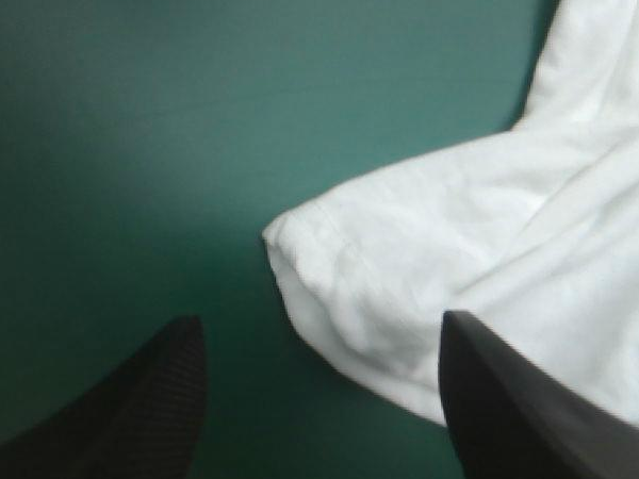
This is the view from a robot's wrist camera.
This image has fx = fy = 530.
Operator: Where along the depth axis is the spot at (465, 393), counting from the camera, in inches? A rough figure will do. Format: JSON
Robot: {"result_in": 4}
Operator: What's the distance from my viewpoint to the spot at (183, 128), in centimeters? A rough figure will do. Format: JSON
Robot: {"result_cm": 17}
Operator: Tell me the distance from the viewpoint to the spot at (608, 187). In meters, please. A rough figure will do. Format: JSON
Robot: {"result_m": 0.18}
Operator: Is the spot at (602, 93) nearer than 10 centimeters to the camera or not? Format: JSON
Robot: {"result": false}
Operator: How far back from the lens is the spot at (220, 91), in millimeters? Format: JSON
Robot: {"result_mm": 175}
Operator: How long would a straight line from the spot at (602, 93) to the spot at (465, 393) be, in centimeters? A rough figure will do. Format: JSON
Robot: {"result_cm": 13}
